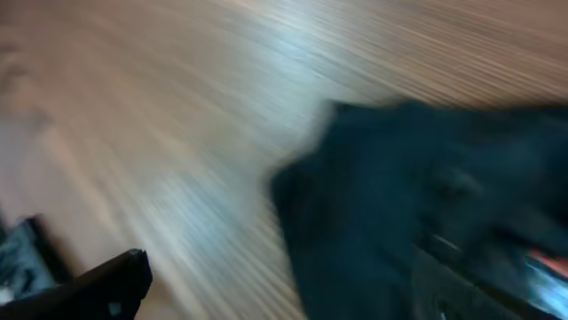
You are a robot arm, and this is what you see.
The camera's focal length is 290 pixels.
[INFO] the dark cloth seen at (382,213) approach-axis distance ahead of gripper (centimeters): 9.2
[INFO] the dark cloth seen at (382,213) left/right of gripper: right
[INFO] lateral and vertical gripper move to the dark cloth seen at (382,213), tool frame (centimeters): 6.8 to the right, 4.4 down
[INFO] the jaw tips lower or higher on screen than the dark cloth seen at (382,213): lower
